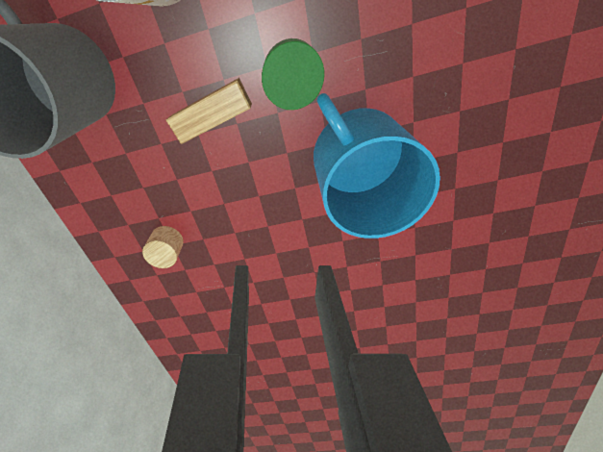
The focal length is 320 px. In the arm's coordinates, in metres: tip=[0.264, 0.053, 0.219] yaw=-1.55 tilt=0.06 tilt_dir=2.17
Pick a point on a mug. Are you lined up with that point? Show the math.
Mug: at (372, 173)
Where the gripper would land: (279, 127)
Offset right in the image ~ 0.098 m
Offset up in the image ~ -0.045 m
Image right, in the arm's axes = (cos(yaw), sin(yaw)) = (cos(-1.55), sin(-1.55)) = (0.021, -1.000)
Image up, in the arm's axes = (-sin(yaw), cos(yaw)) = (1.000, 0.021)
Move = offset right * image right + offset up * image up = 0.098 * (0.021, -1.000) + (-0.045) * (1.000, 0.021) = (-0.043, -0.099) m
Goal = tip + move = (0.264, 0.053) + (-0.043, -0.099) = (0.221, -0.046) m
Length of the move = sqrt((-0.043)**2 + (-0.099)**2) = 0.108 m
Lined up (within 0.02 m)? 0.108 >= 0.02, so no
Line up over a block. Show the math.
Block: at (210, 111)
Where the gripper would land: (279, 127)
Offset right in the image ~ -0.065 m
Offset up in the image ~ 0.020 m
Image right, in the arm's axes = (cos(yaw), sin(yaw)) = (cos(-1.55), sin(-1.55)) = (0.021, -1.000)
Image up, in the arm's axes = (-sin(yaw), cos(yaw)) = (1.000, 0.021)
Move = offset right * image right + offset up * image up = -0.065 * (0.021, -1.000) + 0.020 * (1.000, 0.021) = (0.019, 0.065) m
Goal = tip + move = (0.264, 0.053) + (0.019, 0.065) = (0.283, 0.118) m
Length of the move = sqrt(0.019**2 + 0.065**2) = 0.068 m
Lined up to begin with (within 0.02 m)? 0.068 >= 0.02, so no
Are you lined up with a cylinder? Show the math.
Cylinder: at (292, 74)
Where the gripper would land: (279, 127)
Offset right in the image ~ 0.008 m
Offset up in the image ~ 0.054 m
Image right, in the arm's axes = (cos(yaw), sin(yaw)) = (cos(-1.55), sin(-1.55)) = (0.021, -1.000)
Image up, in the arm's axes = (-sin(yaw), cos(yaw)) = (1.000, 0.021)
Move = offset right * image right + offset up * image up = 0.008 * (0.021, -1.000) + 0.054 * (1.000, 0.021) = (0.054, -0.007) m
Goal = tip + move = (0.264, 0.053) + (0.054, -0.007) = (0.318, 0.046) m
Length of the move = sqrt(0.054**2 + (-0.007)**2) = 0.054 m
Lined up (within 0.02 m)? 0.054 >= 0.02, so no
